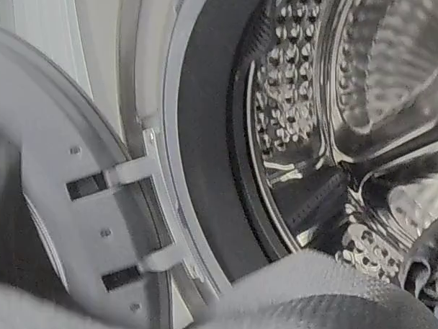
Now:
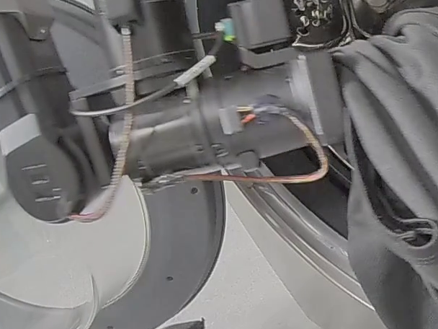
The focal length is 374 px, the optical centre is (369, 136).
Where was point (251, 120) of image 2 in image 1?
moved
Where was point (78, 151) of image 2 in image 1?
moved
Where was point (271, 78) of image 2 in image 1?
moved
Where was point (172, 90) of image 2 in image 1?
moved
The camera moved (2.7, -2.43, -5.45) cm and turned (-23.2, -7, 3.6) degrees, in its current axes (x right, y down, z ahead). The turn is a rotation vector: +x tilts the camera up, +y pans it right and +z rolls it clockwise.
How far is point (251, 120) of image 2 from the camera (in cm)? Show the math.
Same point in image 1: it moved, so can't triangulate
Estimated depth ≈ 19.8 cm
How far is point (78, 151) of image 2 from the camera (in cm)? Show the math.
Same point in image 1: it moved, so can't triangulate
Estimated depth ≈ 17.9 cm
